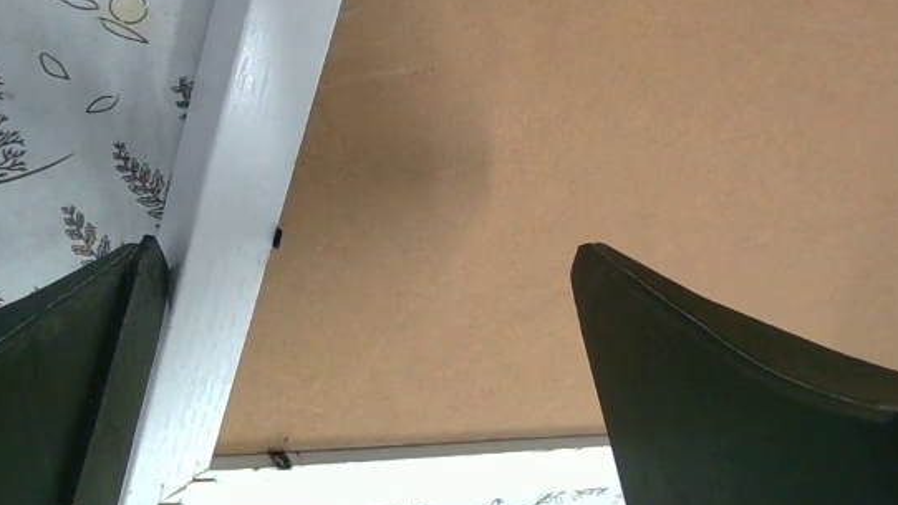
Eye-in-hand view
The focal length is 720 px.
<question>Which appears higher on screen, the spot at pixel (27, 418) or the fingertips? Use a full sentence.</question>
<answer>In the picture, the fingertips appear higher than the spot at pixel (27, 418).</answer>
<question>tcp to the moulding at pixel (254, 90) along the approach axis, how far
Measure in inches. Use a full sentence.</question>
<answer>Only counting the approach direction, the moulding at pixel (254, 90) is forward of the fingertip plane by 0.8 in.</answer>
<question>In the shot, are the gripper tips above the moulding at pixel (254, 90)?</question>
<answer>No.</answer>
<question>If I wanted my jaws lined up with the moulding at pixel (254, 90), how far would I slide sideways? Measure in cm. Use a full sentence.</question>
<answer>For the fingers to line up with the moulding at pixel (254, 90), the hand should shift 2.3 cm to the left.</answer>
